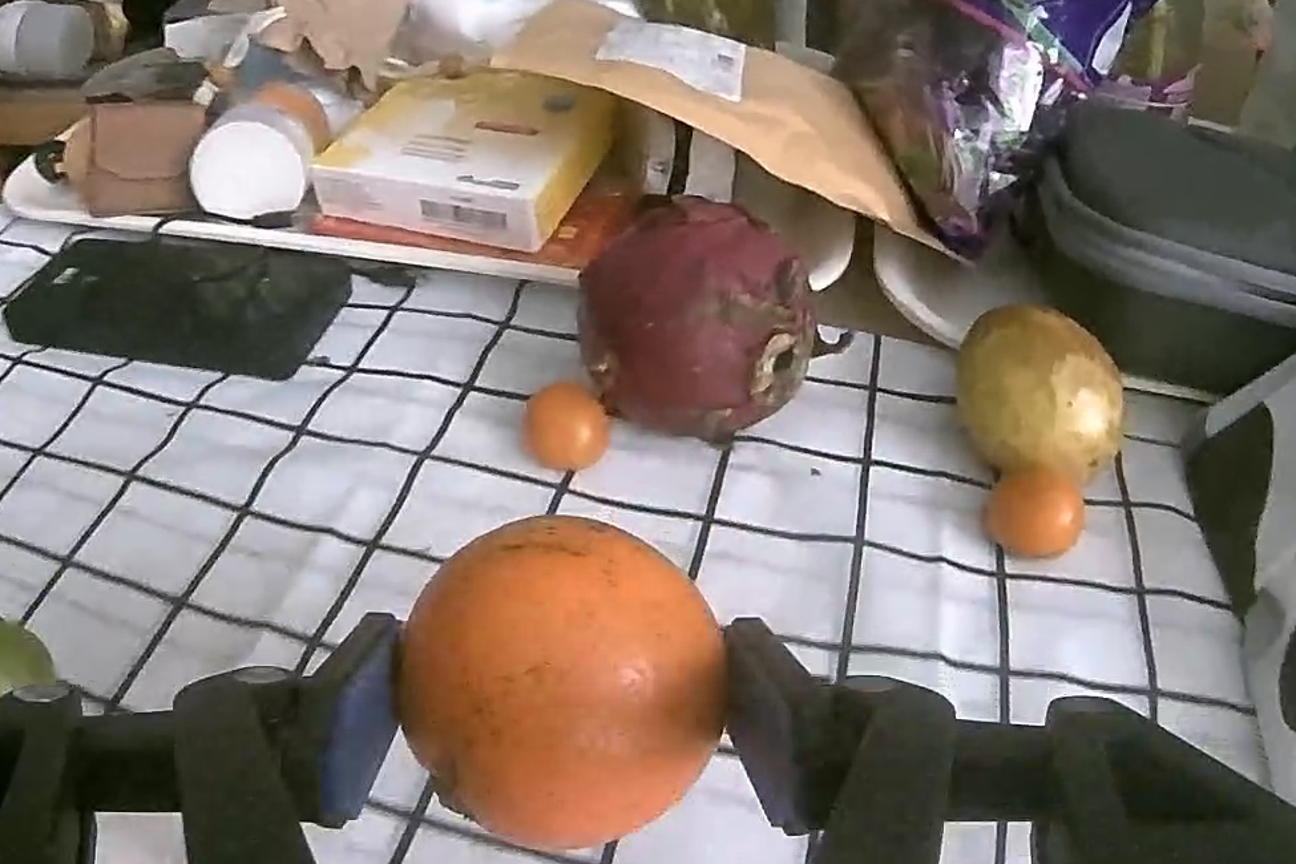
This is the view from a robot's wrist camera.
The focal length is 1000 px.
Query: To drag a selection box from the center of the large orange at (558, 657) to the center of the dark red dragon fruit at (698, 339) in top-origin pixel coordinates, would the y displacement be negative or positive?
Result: Negative.
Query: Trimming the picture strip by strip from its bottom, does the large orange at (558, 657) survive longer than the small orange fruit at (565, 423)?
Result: No.
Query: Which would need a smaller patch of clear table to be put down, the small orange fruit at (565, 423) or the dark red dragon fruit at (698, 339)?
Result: The small orange fruit.
